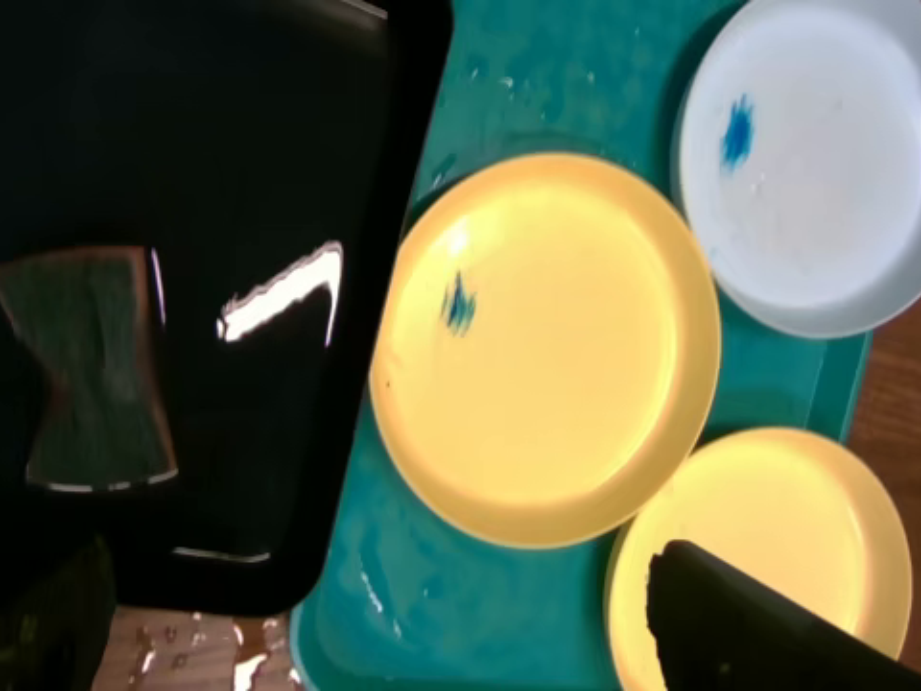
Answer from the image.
Q1. Sideways move to line up with the tray at [536, 87], please.
A1. right 7.4 centimetres

Q2. How far do you have to raise or lower the gripper, in its own frame, to point straight at the tray at [536, 87]?
A2. up 5.3 centimetres

Q3. Must the jaws be moved left so they line up with the dark sponge at [85, 369]?
A3. yep

Q4. Depth to the plates at [545, 346], please.
A4. approximately 31.2 centimetres

